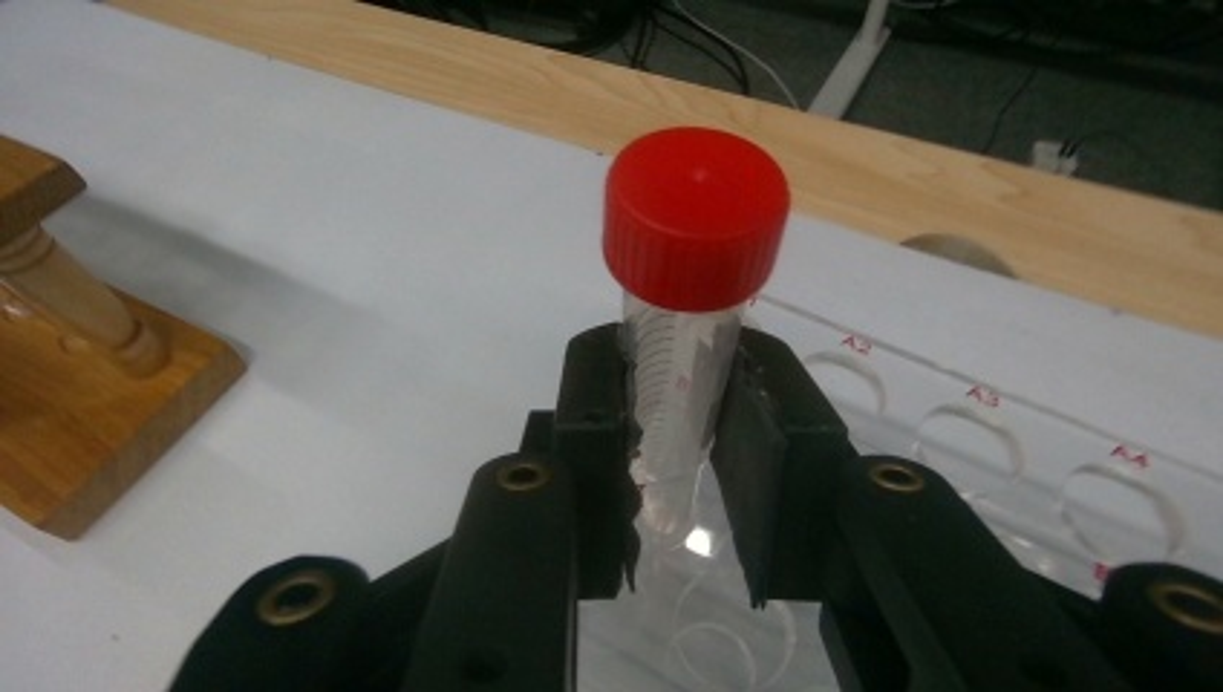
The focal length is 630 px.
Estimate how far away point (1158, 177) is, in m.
1.149
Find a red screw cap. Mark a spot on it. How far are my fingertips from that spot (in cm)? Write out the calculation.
Where the fingertips would meet: at (660, 381), depth: about 11.2 cm
Red screw cap: at (699, 194), depth: about 5.7 cm
Ahead = object depth - fingertip depth = 5.7 - 11.2 = -5.5 cm
Right of the fingertips: about -0.1 cm
Down from the fingertips: about -2.0 cm
Total distance = sqrt(ahead^2 + right^2 + down^2) = sqrt((-5.5)^2 + (-0.1)^2 + (-2.0)^2) = 5.9 cm
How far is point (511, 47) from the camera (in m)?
0.368
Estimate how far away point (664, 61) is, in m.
1.466
